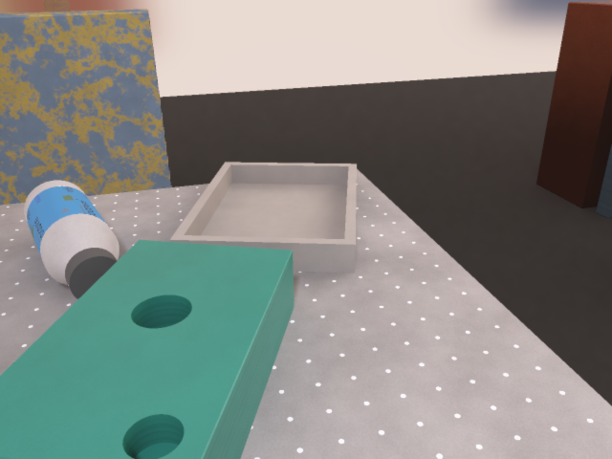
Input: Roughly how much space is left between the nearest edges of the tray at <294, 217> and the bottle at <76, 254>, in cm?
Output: about 3.2 cm
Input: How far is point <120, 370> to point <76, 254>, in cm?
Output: about 11.9 cm
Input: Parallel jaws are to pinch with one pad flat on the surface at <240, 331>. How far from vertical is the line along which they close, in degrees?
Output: about 0 deg
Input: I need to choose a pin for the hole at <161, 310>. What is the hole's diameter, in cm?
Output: about 2.8 cm
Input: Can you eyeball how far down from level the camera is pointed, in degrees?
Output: about 25 deg
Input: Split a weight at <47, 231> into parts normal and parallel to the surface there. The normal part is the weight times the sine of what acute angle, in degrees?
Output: about 44 deg
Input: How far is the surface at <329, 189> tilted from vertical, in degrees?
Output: about 90 deg
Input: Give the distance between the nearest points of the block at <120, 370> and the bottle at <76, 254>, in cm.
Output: about 0.5 cm
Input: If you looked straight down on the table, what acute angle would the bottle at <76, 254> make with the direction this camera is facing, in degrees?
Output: about 32 deg
